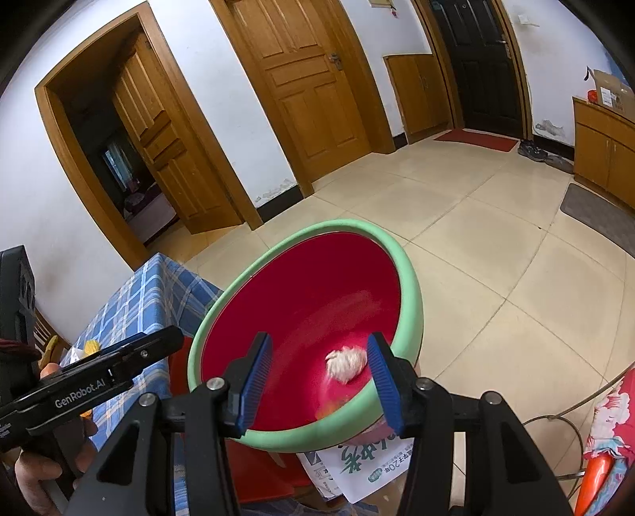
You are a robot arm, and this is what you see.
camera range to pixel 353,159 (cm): 201
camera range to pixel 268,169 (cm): 152
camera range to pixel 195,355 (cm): 23
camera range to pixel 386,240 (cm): 21
